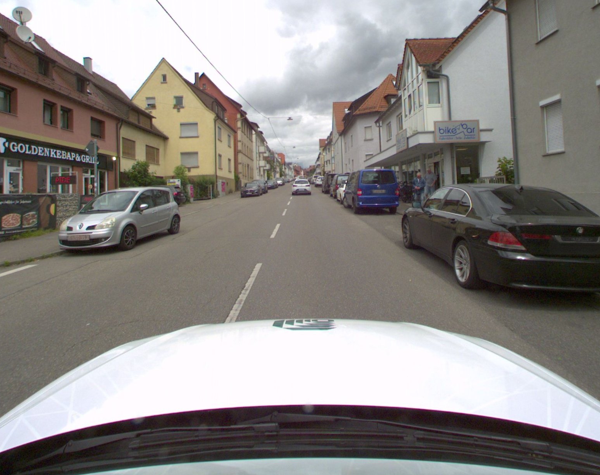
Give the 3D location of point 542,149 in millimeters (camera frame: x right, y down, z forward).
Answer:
(6419, -2314, 9737)

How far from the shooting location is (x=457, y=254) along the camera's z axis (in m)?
5.79

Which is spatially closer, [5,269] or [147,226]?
[5,269]

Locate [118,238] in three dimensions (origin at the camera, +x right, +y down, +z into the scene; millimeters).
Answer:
(-4413, 1, 9222)

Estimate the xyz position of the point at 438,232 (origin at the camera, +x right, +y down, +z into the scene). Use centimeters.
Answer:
(238, -10, 653)

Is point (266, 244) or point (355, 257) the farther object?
point (266, 244)

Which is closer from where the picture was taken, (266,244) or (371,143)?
(266,244)

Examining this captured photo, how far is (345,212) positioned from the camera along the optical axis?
17.0 m

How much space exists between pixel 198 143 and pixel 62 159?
53.7 ft

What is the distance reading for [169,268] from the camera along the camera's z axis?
22.1 feet

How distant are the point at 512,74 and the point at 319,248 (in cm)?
803

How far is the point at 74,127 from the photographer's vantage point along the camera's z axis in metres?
21.1

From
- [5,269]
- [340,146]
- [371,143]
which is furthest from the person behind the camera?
[340,146]

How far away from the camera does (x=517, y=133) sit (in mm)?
10703

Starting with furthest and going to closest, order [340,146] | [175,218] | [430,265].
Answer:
[340,146] → [175,218] → [430,265]

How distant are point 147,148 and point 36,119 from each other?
14216 mm

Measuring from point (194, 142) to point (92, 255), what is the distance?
28.7 meters

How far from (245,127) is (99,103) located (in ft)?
102

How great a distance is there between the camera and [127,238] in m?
9.41

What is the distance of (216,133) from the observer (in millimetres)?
36336

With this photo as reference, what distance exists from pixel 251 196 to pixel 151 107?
1343 cm

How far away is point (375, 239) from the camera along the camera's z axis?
9302 mm

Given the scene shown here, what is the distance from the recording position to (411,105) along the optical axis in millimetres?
18411
